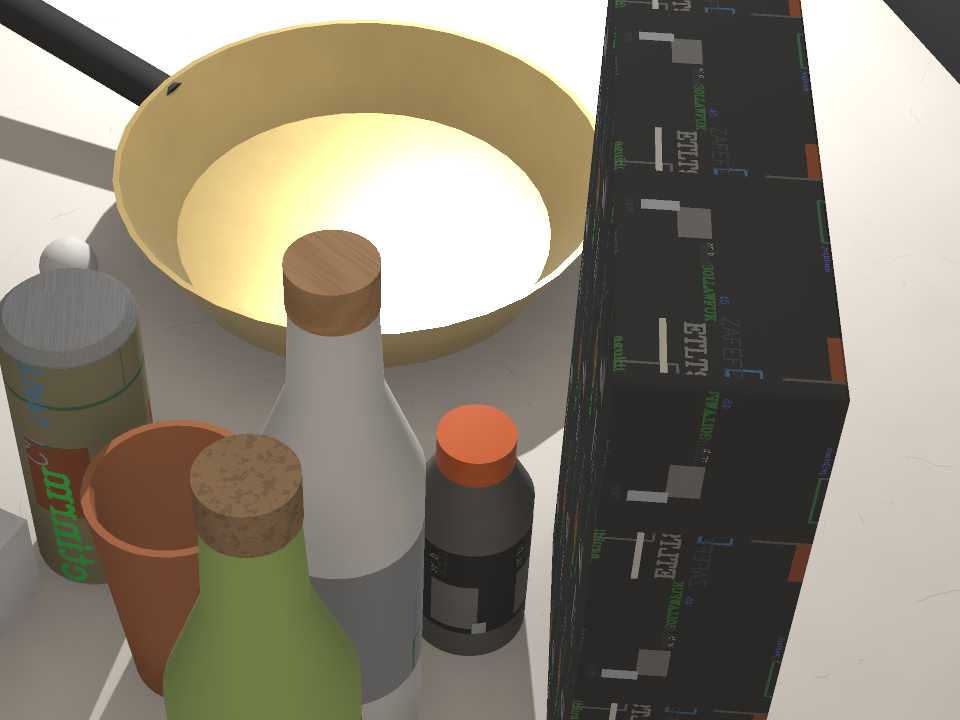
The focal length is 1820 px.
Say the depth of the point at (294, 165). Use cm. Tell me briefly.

The estimated depth of the point at (294, 165) from the camera is 94.0 centimetres.

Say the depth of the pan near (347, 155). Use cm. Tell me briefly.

The estimated depth of the pan near (347, 155) from the camera is 94.8 centimetres.

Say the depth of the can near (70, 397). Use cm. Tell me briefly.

The estimated depth of the can near (70, 397) from the camera is 66.7 centimetres.

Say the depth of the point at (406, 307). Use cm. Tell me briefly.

The estimated depth of the point at (406, 307) from the camera is 86.8 centimetres.

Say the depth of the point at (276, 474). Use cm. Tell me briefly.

The estimated depth of the point at (276, 474) from the camera is 48.9 centimetres.

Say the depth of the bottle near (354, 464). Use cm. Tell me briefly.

The estimated depth of the bottle near (354, 464) from the camera is 58.5 centimetres.

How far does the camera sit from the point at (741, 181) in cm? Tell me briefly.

The estimated depth of the point at (741, 181) from the camera is 47.7 centimetres.

